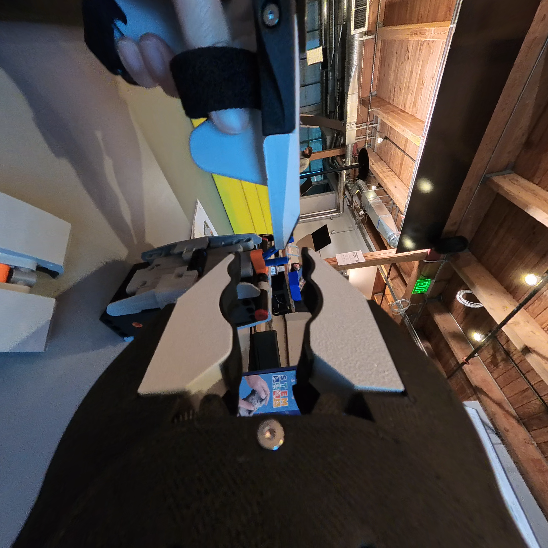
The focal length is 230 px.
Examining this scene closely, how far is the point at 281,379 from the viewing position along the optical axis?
373mm

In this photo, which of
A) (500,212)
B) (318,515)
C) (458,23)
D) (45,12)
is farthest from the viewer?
(500,212)

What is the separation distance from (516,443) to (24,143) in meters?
4.88

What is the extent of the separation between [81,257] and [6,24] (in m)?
0.13

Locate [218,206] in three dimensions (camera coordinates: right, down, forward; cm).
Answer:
(-10.6, -13.0, 44.2)

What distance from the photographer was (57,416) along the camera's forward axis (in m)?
0.12

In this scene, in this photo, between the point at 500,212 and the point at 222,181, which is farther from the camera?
the point at 500,212

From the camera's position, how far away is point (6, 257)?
0.320ft

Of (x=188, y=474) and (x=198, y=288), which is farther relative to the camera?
(x=198, y=288)

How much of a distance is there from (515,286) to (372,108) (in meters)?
4.36

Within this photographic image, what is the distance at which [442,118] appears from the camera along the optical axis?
7.784ft

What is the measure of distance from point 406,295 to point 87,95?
521.2cm

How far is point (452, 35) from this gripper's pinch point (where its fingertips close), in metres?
3.23

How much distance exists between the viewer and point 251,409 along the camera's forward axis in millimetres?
351

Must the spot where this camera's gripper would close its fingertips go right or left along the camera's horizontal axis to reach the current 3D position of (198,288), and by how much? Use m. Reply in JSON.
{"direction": "left", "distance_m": 0.032}

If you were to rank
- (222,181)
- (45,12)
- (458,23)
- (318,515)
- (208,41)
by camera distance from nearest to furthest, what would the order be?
(318,515), (208,41), (45,12), (222,181), (458,23)

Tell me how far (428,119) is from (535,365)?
2.86 metres

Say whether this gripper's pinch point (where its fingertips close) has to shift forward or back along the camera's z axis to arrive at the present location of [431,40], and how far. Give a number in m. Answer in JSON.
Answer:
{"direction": "forward", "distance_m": 3.360}

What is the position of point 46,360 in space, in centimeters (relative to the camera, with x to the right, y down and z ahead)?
(-11.8, 4.5, 11.9)

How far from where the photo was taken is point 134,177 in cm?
20.9

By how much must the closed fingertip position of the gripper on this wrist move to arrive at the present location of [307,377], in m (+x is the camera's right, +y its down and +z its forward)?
(0.013, 0.047, -0.077)

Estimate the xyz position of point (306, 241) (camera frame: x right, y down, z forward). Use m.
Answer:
(0.397, -0.390, 2.790)

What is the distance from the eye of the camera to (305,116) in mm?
1880

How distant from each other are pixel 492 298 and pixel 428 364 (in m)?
4.01

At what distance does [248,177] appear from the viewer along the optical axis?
12.5 cm

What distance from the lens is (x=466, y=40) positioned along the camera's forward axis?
1.99 meters

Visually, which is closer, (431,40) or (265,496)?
(265,496)
